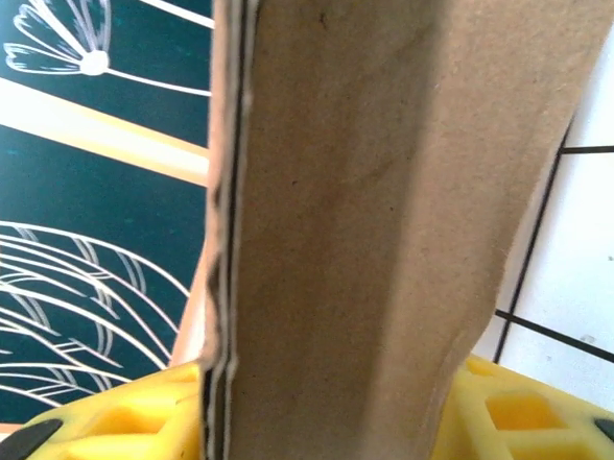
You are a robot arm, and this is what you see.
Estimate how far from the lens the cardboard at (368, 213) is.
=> The camera is 0.07 m from the cardboard at (368, 213).
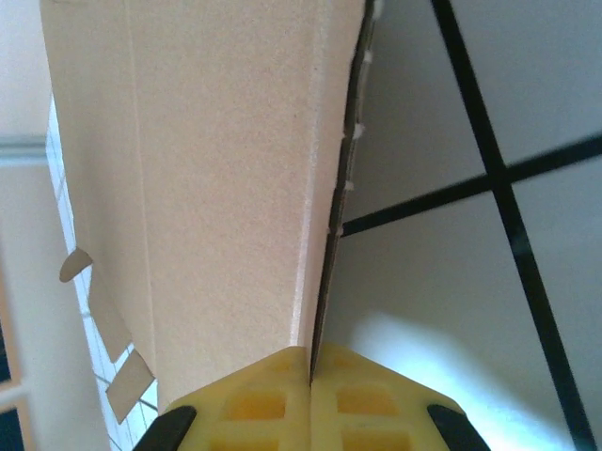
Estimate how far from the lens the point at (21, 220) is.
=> The camera is 0.66 m from the point at (21, 220).
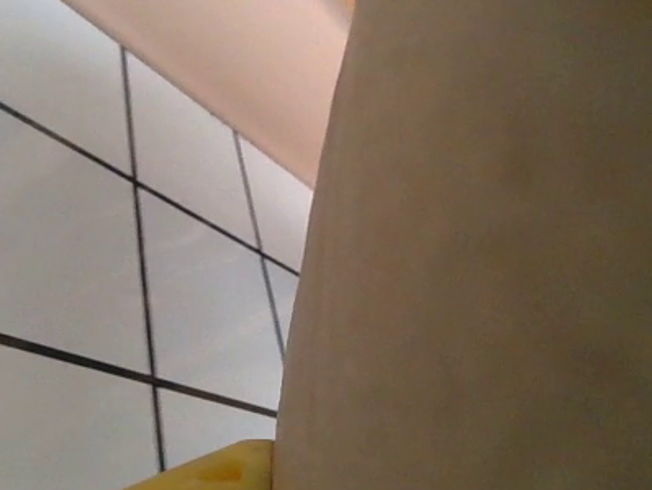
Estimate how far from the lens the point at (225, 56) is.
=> The camera is 0.41 m from the point at (225, 56).
